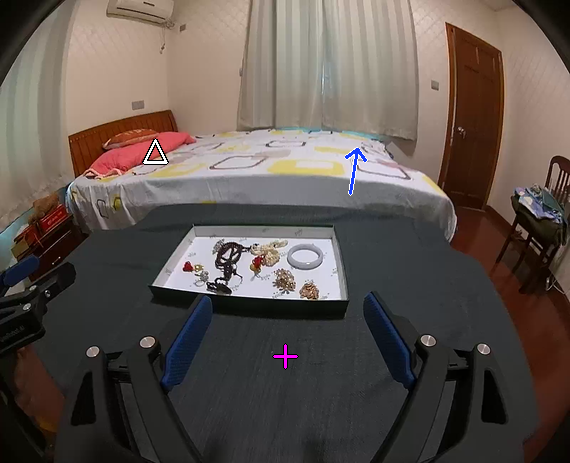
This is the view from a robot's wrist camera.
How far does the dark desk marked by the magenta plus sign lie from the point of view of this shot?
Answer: ~0.8 feet
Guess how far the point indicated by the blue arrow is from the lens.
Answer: ~3.7 feet
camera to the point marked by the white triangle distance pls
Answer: ~4.0 feet
